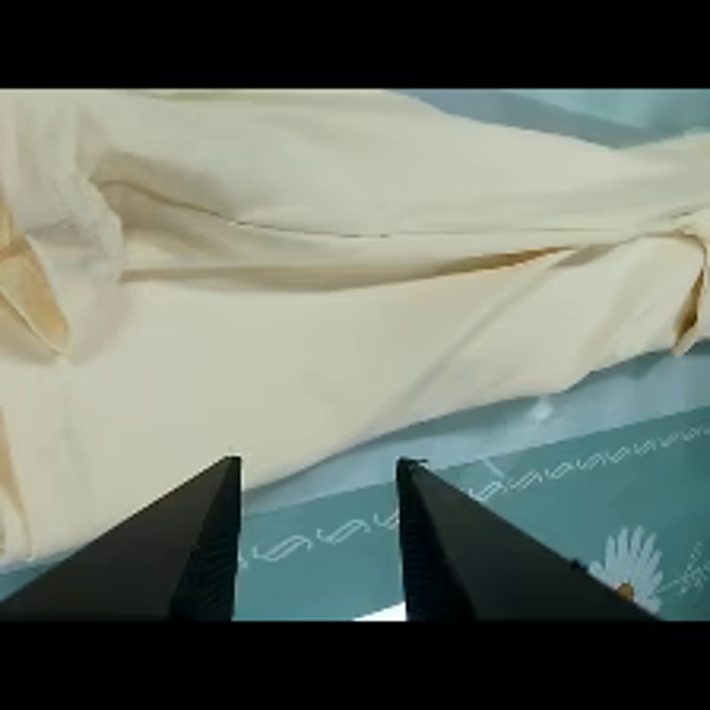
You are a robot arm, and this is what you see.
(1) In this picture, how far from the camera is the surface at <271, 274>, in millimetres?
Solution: approx. 296 mm
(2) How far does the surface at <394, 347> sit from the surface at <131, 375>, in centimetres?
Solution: approx. 12.7 cm
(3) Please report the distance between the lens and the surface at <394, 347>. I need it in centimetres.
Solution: approx. 34.3 cm
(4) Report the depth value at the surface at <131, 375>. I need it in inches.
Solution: approx. 10.4 in
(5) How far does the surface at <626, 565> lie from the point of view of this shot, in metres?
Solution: approx. 0.502 m
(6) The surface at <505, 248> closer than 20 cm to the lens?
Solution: no
